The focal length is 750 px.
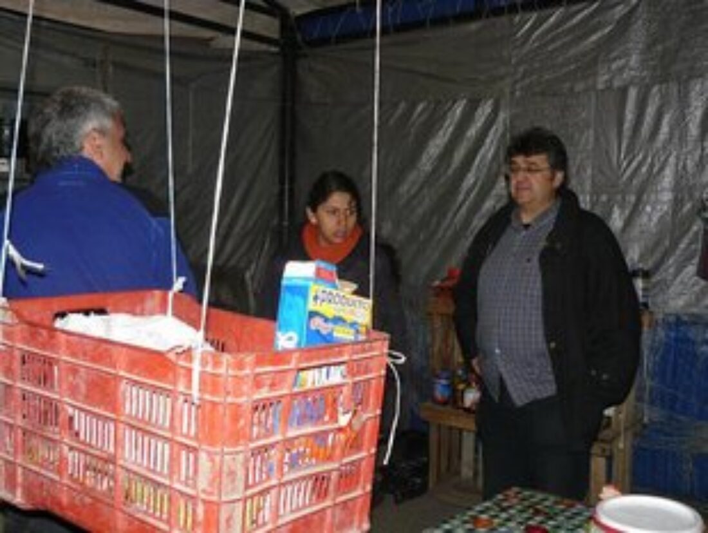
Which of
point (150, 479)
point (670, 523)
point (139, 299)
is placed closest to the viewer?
point (150, 479)

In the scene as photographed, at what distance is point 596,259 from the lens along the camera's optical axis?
81.4 inches

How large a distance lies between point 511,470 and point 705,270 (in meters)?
1.40

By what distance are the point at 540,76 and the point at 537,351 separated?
187cm

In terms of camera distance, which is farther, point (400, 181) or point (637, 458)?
point (400, 181)

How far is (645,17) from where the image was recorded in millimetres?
3219

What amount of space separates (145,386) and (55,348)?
18cm

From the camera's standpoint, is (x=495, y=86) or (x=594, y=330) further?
(x=495, y=86)

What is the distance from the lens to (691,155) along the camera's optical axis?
3154 millimetres

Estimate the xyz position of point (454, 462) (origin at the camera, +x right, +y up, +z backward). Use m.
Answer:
(0.51, -0.99, -3.78)

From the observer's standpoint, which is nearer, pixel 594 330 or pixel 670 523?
pixel 670 523

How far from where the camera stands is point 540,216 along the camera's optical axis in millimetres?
2148

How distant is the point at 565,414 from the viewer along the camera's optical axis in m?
2.06

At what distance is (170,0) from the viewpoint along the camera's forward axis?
3609mm

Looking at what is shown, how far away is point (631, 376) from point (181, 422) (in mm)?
1656

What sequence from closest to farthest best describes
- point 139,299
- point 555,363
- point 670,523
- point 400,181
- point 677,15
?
1. point 670,523
2. point 139,299
3. point 555,363
4. point 677,15
5. point 400,181

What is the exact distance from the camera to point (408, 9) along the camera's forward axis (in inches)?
152

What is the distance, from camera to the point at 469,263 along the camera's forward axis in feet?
7.82

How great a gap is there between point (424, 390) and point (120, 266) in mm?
2871

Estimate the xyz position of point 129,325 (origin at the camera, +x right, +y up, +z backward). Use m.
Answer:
(-0.30, -0.08, -1.00)

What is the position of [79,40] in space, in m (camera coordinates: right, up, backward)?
(-1.35, 1.11, -3.67)

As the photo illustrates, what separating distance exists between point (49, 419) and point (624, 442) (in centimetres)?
274

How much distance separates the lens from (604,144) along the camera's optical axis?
11.1ft
